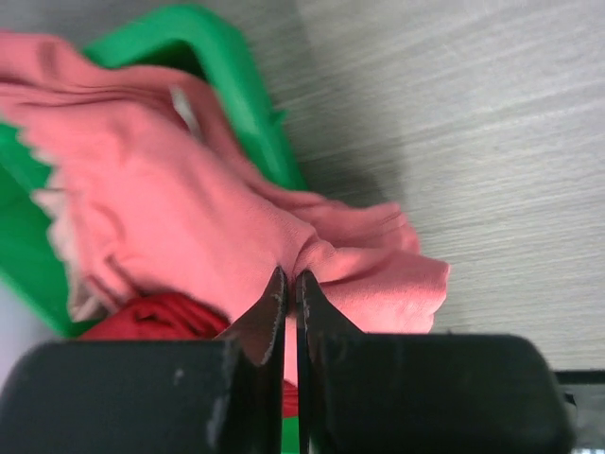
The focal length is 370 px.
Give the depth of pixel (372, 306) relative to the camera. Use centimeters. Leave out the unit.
14.9
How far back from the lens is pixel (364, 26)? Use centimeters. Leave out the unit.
18.1
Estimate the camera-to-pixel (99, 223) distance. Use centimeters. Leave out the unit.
23.8
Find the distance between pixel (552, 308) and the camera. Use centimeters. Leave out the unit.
26.3
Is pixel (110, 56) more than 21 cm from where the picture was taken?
Nope
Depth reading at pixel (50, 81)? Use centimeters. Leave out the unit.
16.4
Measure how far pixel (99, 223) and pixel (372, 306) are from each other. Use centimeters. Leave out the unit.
18.5
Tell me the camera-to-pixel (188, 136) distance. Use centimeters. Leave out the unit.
17.1
